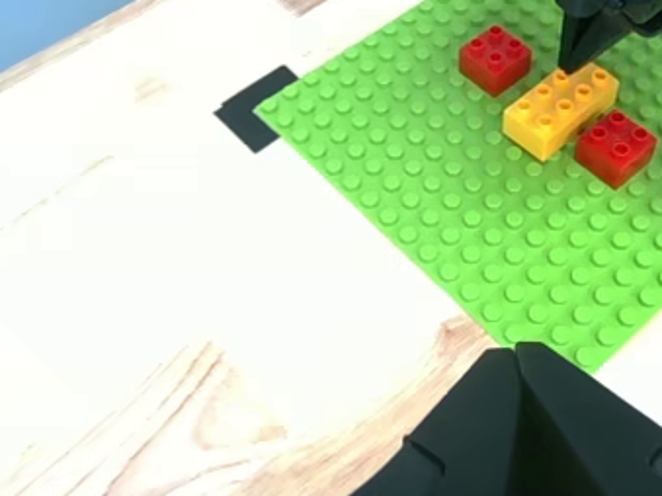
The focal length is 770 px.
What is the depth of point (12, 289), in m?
0.399
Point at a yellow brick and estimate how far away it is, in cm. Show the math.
Pixel: (561, 102)
Edge pixels: (516, 142), (602, 71)
Apparent size = sqrt((602 - 516)**2 + (142 - 71)**2) = 112 px
True size ~ 6.6 cm
Depth = focal length * true size / apparent size = 770 * 6.6 / 112 = 45.4 cm
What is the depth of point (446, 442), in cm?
7.3
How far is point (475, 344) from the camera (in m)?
0.378
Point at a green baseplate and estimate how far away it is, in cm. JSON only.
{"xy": [557, 258], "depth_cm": 39.9}
